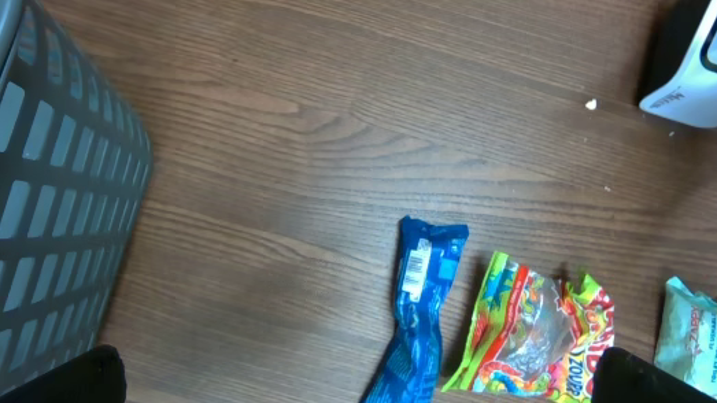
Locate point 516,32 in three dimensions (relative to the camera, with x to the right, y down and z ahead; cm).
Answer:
(15.5, -16.7, 44.4)

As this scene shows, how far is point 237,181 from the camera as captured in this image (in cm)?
40.7

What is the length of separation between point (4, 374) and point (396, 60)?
0.378 metres

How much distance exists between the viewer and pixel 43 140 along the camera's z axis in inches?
8.21

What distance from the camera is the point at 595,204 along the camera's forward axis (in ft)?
1.437

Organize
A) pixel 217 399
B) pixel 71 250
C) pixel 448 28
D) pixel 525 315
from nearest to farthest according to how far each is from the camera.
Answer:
pixel 71 250 < pixel 525 315 < pixel 217 399 < pixel 448 28

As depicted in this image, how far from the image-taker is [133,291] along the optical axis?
0.391 meters

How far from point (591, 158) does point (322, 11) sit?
0.298 m

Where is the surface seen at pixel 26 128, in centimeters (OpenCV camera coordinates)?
(-14.5, -3.2, 19.3)

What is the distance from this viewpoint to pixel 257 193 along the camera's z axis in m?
0.408

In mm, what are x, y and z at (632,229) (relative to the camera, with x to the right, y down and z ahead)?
(271, 28, 440)

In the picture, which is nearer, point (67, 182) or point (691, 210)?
point (67, 182)

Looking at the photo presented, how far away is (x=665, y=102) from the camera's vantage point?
426 millimetres

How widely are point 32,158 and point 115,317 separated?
9.06 inches

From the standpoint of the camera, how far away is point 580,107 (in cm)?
44.4

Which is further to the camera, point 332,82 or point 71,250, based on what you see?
point 332,82

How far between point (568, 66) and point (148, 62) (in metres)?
0.403

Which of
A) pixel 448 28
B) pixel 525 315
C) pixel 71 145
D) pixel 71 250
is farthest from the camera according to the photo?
pixel 448 28

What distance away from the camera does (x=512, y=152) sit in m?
0.434

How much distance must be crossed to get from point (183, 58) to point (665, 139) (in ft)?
1.568

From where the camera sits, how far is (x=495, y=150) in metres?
0.433

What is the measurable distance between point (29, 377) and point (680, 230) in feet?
1.832

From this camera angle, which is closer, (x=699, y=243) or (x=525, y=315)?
(x=525, y=315)
